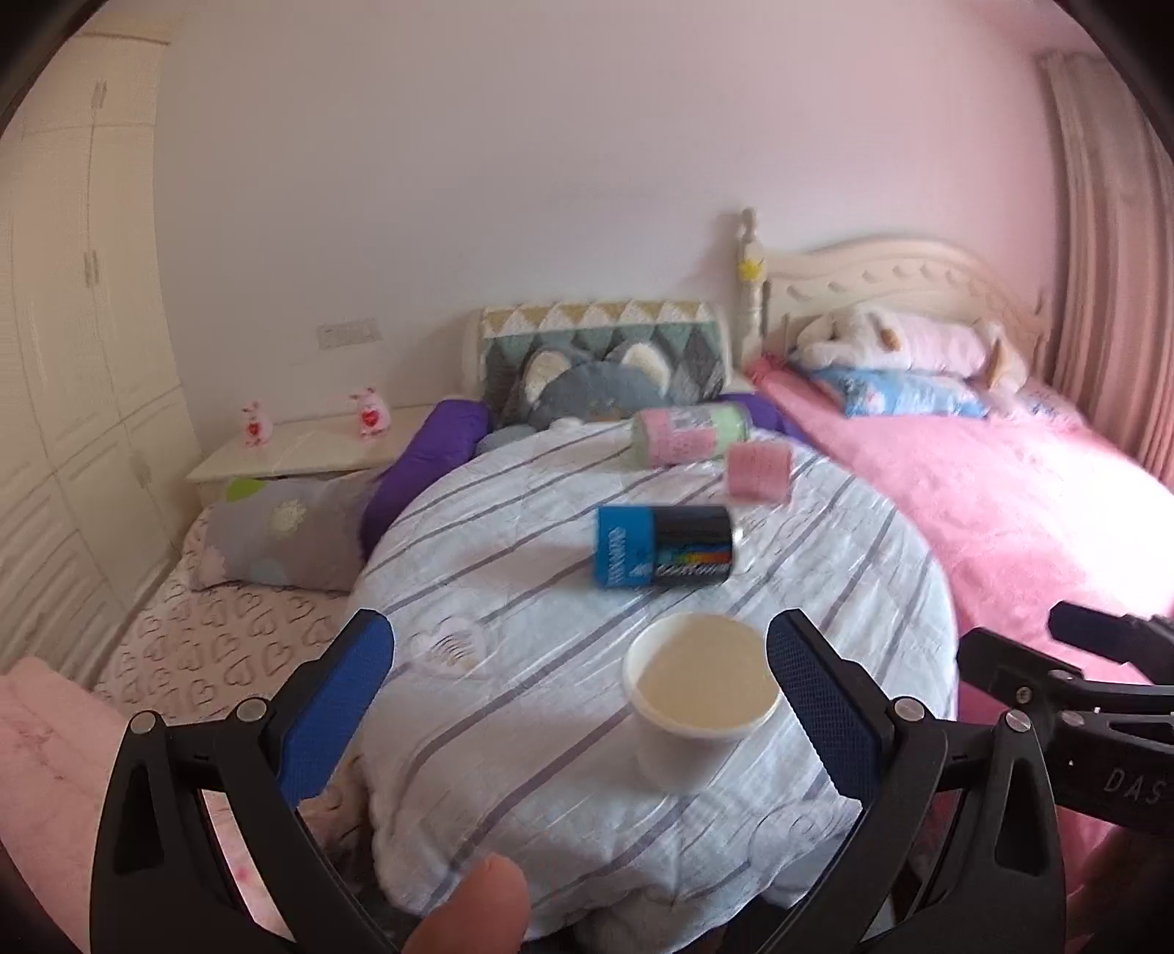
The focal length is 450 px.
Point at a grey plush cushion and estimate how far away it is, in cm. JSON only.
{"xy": [291, 531], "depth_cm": 97.1}
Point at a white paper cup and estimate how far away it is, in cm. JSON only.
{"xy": [698, 684], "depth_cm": 18.7}
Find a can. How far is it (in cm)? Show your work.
Pixel: (642, 544)
Edge pixels: (596, 547), (734, 547)
Apparent size = 734 − 596 = 138 px
True size ≈ 10.6 cm
Distance from the camera = focal length × true size ÷ apparent size = 450 × 10.6 ÷ 138 = 34.6 cm
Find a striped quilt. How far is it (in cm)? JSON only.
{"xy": [495, 740], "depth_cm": 24.2}
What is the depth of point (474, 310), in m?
1.320
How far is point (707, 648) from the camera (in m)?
0.203
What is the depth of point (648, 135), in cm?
104.5
